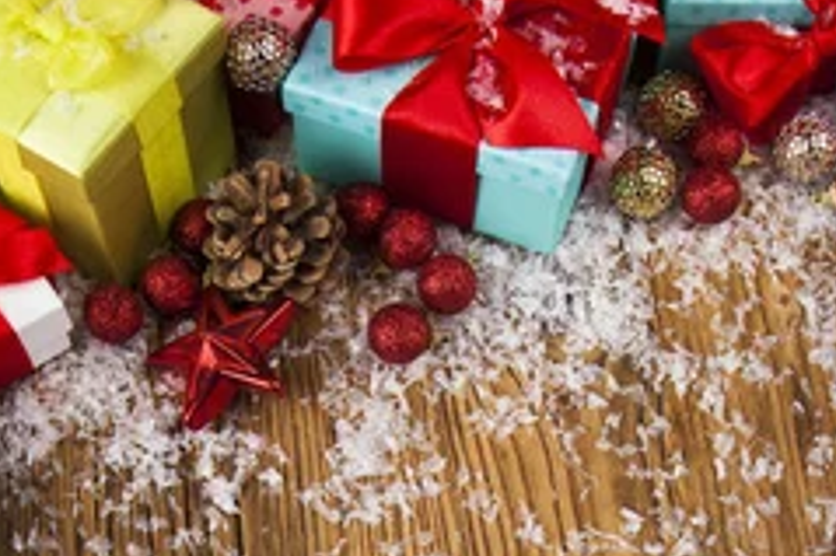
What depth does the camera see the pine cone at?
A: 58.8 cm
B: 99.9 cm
B
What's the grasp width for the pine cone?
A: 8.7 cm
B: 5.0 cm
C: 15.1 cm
B
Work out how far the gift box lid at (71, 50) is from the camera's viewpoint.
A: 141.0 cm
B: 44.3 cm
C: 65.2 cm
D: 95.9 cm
D
